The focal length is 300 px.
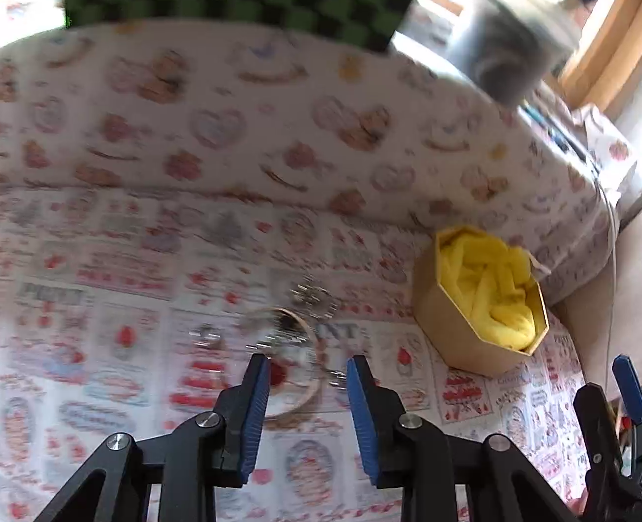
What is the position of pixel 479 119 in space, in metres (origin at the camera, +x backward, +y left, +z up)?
(-0.179, -0.114, 0.102)

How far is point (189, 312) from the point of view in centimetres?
16.5

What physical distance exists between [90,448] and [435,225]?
1.038 ft

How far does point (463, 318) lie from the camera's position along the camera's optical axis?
0.592 feet

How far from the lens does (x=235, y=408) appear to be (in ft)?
0.24

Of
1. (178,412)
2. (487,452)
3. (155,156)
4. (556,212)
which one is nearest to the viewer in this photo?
(487,452)

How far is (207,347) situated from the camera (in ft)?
0.52

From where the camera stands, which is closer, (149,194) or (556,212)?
(149,194)

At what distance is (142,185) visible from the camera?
0.665 feet

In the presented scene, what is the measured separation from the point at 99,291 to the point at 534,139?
0.33 meters

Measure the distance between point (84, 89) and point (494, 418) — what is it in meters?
0.37

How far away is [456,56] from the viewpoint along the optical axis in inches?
7.06

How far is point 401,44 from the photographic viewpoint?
0.16 metres

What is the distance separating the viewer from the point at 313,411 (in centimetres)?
15.7

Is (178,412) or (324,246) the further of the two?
(324,246)

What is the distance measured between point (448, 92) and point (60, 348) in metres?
0.28

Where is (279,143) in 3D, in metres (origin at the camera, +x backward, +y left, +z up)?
(-0.194, 0.027, 0.080)

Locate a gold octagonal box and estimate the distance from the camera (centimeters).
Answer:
(479, 300), 23.1 centimeters
